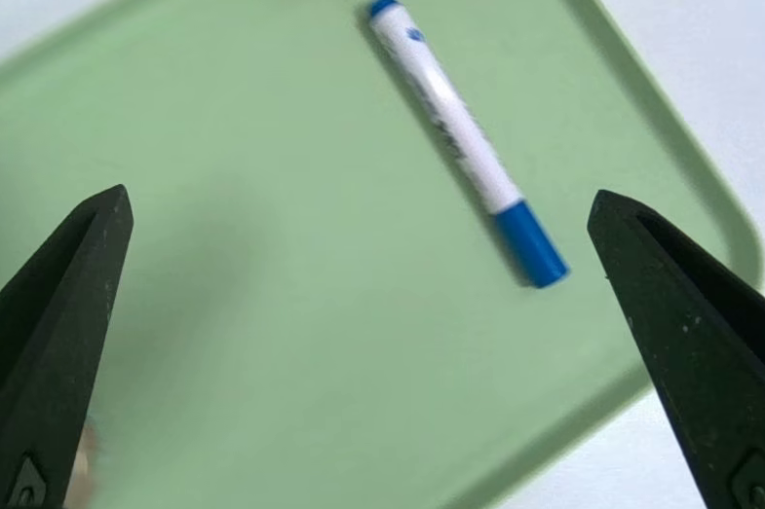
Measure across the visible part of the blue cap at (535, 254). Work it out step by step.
True size ~ 3.7 cm
Edges: (507, 209), (553, 282)
Size in the image = sqrt((553 - 507)**2 + (282 - 209)**2) = 86 px
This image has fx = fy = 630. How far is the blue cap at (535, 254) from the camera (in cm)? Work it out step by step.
Depth = focal length * true size / size in the image = 630 * 3.7 / 86 = 27.1 cm
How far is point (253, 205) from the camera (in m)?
0.28
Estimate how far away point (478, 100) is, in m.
0.29
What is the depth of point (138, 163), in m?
0.28
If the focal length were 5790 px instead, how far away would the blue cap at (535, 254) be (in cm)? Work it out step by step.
Depth = focal length * true size / size in the image = 5790 * 3.7 / 86 = 249.1 cm
